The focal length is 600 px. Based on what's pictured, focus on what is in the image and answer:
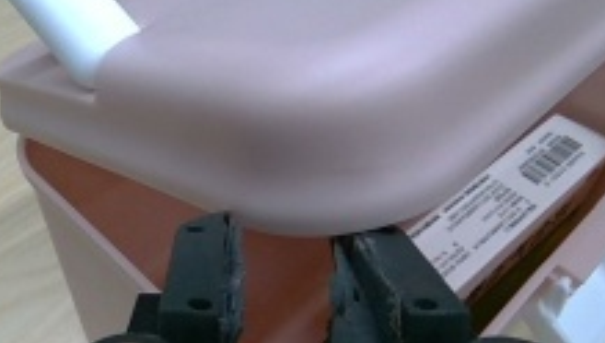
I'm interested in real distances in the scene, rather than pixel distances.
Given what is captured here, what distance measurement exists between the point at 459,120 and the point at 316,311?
8.46 inches

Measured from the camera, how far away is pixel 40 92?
16.1cm

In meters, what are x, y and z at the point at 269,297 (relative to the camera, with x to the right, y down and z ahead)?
(-0.017, 0.062, 0.294)

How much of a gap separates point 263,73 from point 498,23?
0.143 feet

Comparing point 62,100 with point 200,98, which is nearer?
point 200,98

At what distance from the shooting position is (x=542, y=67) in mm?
132

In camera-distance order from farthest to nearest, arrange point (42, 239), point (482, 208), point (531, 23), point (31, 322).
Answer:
point (42, 239) → point (31, 322) → point (482, 208) → point (531, 23)

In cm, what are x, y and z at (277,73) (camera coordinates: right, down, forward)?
(-0.4, -1.5, 9.5)

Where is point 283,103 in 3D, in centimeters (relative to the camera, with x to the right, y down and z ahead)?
(-0.3, -1.0, 9.3)

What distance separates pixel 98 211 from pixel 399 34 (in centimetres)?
15.6

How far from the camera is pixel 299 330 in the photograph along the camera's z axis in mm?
295

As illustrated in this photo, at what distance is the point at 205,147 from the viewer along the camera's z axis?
0.342 ft

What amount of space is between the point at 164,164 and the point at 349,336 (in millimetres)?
56

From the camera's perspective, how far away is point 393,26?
102 millimetres

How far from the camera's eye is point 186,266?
84mm

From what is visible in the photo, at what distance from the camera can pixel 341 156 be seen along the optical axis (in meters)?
0.094

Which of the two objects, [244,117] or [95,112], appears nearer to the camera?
[244,117]

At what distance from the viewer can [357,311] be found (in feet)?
0.291

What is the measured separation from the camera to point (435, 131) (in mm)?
101

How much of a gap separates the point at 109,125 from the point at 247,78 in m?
0.053

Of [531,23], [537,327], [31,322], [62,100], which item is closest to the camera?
[531,23]

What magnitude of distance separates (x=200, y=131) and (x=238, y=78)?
12mm

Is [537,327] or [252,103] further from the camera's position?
[537,327]
